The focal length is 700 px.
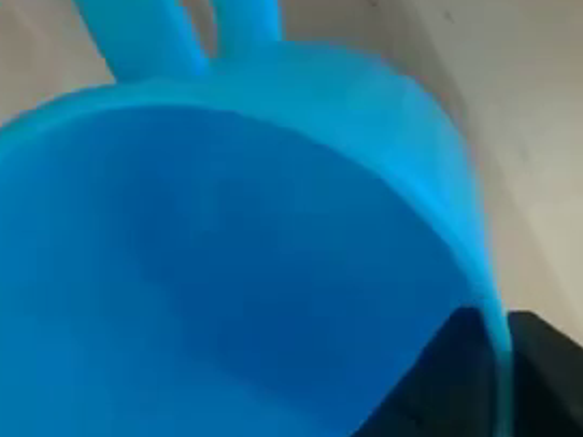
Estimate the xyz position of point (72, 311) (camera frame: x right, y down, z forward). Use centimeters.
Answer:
(-3.6, 1.6, 12.9)

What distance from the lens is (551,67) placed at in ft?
0.513

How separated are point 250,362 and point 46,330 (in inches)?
1.59

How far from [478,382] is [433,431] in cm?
1.4

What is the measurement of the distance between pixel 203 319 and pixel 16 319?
38 mm

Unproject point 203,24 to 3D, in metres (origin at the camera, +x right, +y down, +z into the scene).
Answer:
(-0.020, -0.046, 0.175)

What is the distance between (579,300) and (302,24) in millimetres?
102

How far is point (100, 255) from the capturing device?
0.132 m

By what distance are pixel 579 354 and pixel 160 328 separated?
85 millimetres

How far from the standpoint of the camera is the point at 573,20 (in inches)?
5.93

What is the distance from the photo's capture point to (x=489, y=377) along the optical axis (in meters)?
0.079

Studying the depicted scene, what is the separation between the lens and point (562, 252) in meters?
0.175

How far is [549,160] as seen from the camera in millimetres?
166

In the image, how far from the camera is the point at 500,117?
0.165 m

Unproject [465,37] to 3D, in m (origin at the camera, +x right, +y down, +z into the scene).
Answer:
(0.041, -0.043, 0.160)

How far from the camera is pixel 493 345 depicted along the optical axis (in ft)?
0.285

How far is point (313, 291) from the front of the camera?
14.6 centimetres
